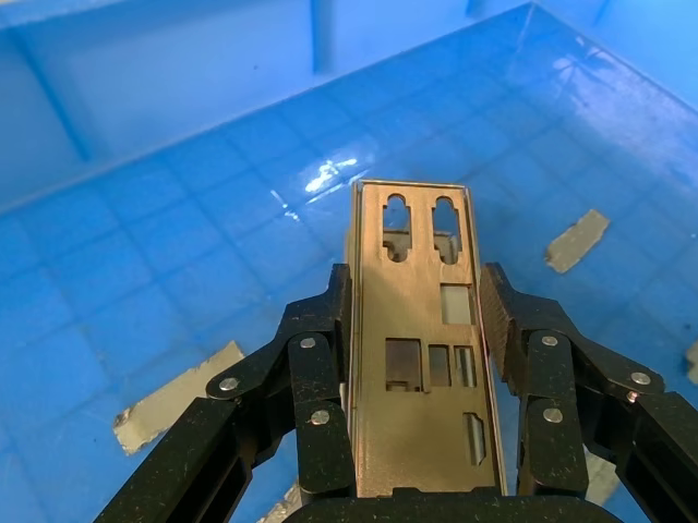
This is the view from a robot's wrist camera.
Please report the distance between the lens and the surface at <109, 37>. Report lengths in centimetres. 20.6
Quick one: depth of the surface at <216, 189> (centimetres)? 24.3
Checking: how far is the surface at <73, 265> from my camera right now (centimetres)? 21.6
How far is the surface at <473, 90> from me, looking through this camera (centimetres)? 29.5
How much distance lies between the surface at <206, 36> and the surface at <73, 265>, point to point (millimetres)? 121
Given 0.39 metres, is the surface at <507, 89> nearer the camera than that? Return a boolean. True
